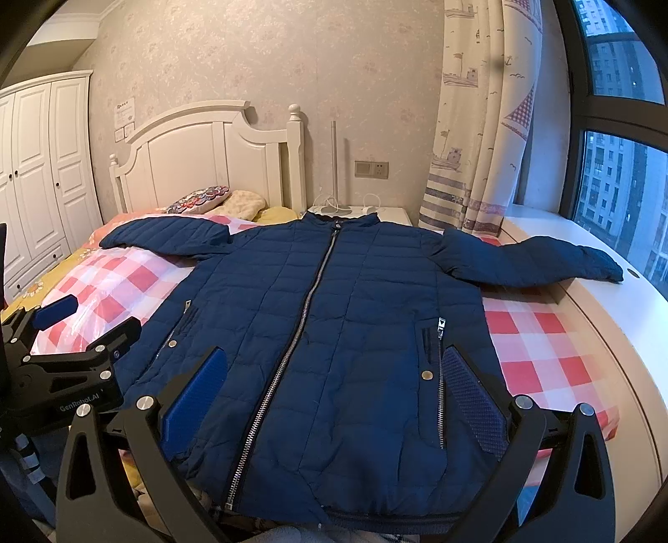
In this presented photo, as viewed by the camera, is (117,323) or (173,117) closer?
(117,323)

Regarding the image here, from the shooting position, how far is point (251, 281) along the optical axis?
42.6cm

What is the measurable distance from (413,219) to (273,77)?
1.108 meters

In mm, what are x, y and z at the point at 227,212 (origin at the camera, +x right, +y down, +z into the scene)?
(-503, -294, 1090)

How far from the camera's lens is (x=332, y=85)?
3.417 ft

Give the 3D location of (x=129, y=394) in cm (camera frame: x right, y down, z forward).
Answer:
(-25.1, 14.3, 21.2)

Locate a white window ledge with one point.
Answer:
[606,301]

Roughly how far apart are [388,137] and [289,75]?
2.055 ft

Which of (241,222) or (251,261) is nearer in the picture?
(251,261)

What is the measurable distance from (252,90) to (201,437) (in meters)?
1.497

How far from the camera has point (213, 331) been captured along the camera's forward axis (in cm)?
31.7

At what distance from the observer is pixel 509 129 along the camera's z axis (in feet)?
1.507

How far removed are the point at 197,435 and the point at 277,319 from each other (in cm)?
18.7

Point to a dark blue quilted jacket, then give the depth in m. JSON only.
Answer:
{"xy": [334, 334], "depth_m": 0.307}

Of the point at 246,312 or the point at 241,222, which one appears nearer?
the point at 246,312

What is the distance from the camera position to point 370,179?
128.5 cm

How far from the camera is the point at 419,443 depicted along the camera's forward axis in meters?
0.186

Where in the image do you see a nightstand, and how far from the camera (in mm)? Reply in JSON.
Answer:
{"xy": [395, 215], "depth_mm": 1220}

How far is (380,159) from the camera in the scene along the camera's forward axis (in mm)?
1226

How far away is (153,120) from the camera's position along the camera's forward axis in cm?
109.1
